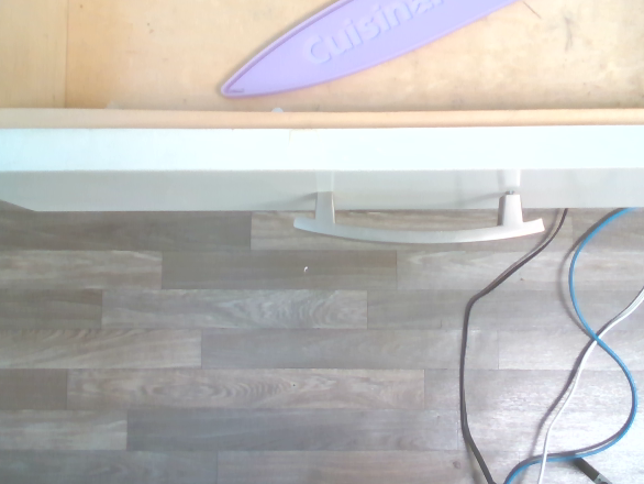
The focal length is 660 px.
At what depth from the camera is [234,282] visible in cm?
111.2

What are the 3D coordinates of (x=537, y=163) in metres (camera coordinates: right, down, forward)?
(0.099, -0.036, 0.305)

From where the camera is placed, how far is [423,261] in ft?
3.638

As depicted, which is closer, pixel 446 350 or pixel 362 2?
pixel 362 2

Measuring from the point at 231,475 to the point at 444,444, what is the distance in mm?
347

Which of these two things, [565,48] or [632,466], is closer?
[565,48]

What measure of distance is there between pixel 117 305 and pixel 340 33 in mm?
820

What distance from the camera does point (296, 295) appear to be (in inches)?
43.63

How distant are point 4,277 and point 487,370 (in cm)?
80.9

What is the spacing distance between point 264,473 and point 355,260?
375 mm

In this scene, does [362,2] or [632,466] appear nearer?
[362,2]

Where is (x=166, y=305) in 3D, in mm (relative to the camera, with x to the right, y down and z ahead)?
(-257, 105, 1110)

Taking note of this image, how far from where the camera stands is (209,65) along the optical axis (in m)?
0.410

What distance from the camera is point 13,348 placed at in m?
1.111

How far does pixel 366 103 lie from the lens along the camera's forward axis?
16.26 inches

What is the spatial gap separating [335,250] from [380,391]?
0.796ft

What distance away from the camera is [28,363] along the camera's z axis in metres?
1.109

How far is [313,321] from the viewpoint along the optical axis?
3.621ft

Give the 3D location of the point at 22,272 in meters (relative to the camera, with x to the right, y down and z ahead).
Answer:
(-0.495, 0.050, 1.121)

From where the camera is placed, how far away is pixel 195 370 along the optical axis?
1.100 metres

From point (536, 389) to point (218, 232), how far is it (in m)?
0.584
